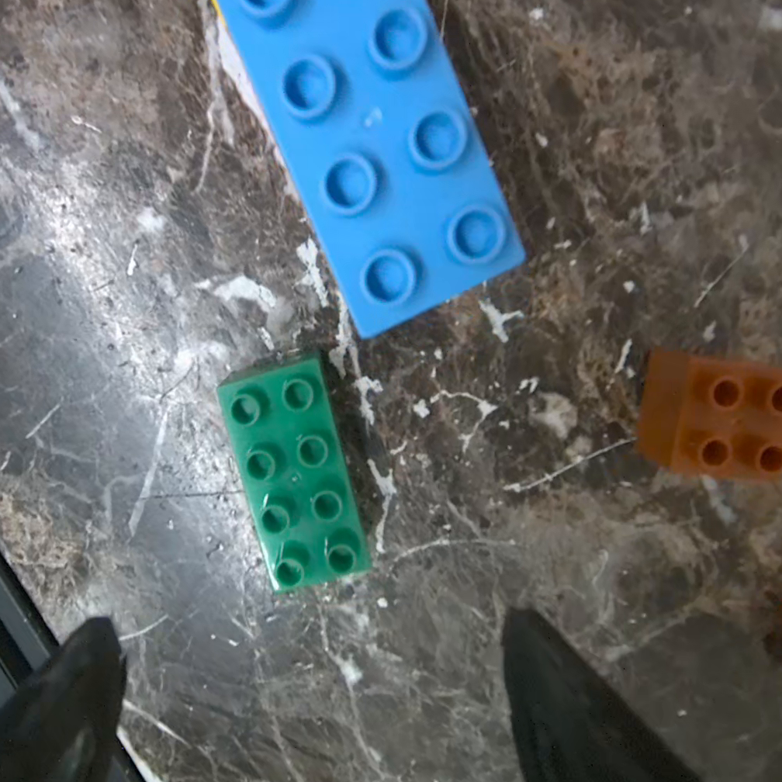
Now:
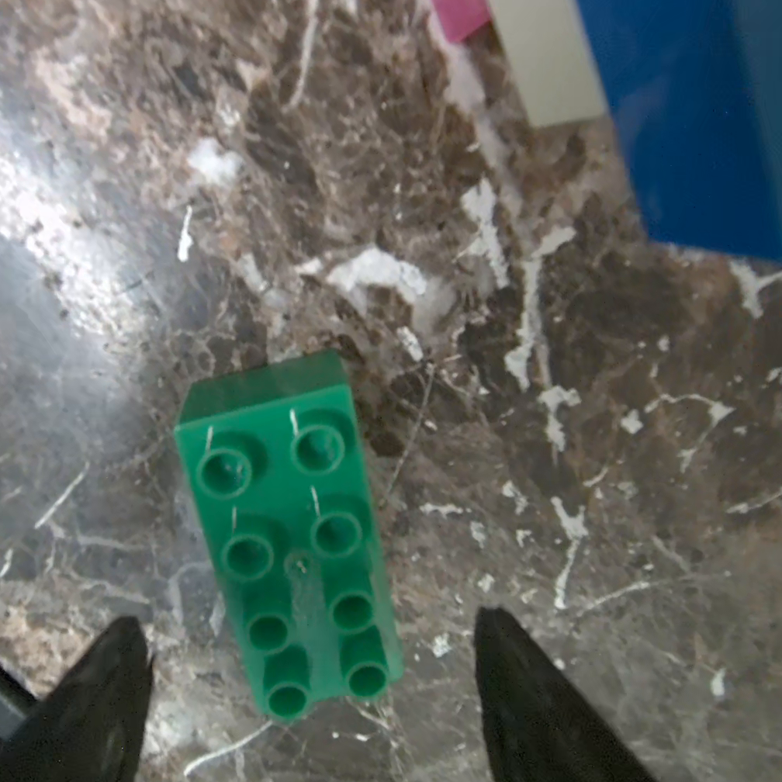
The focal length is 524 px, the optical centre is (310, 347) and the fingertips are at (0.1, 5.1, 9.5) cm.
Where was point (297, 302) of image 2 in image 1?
[195, 306]
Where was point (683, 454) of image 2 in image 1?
[463, 437]
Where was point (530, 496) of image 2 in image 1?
[351, 457]
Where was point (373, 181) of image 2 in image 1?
[242, 236]
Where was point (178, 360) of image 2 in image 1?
[122, 336]
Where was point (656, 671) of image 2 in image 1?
[464, 623]
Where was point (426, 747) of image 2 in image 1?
[282, 661]
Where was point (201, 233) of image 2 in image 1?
[141, 260]
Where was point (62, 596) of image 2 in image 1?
[36, 490]
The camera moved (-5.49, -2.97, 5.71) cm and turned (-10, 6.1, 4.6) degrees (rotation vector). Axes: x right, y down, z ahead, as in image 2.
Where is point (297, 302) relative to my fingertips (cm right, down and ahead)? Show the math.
In image 1: (195, 306)
Lens distortion: small
Corrected for the turn = (195, 306) rotated by (10, -6.1, -4.6) degrees = (124, 221)
Disparity in x = 124 - 297 = -173 px
Pixels from centre = 124 - 310 = -186 px
Depth = (focal length * move right - pixels from centre * move ahead) / disparity = (524 * (-5.49) - (-186) * 5.71) / (-173) = (-2876.76 - (-1062.06)) / (-173) = -1814.7 / (-173) = 10.5 cm
Right of the camera = (x - centre x) * depth / focal length = (297 - 310) * 10.5 / 524 = -0.3 cm
Down from the camera = (y - centre y) * depth / focal length = (302 - 347) * 10.5 / 524 = -0.9 cm
Offset = (right, down, depth) - fingertips = (-0.3, -0.9, 10.5) - (0.1, 5.1, 9.5) = (-0.4, -6.0, 1.0) cm
Is that point where the fingertips would close? no
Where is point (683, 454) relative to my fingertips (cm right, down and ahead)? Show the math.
In image 1: (463, 437)
Lens distortion: small
Corrected for the turn = (463, 437) rotated by (10, -6.1, -4.6) degrees = (405, 334)
Disparity in x = 405 - 683 = -278 px
Pixels from centre = 405 - 310 = 95 px
Depth = (focal length * move right - pixels from centre * move ahead) / disparity = (524 * (-5.49) - 95 * 5.71) / (-278) = (-2876.76 - 542.45) / (-278) = -3419.21 / (-278) = 12.3 cm
Right of the camera: about 8.8 cm
Down from the camera: about 2.3 cm
Offset = (right, down, depth) - fingertips = (8.8, 2.3, 12.3) - (0.1, 5.1, 9.5) = (8.7, -2.8, 2.8) cm
Is that point where the fingertips would close? no
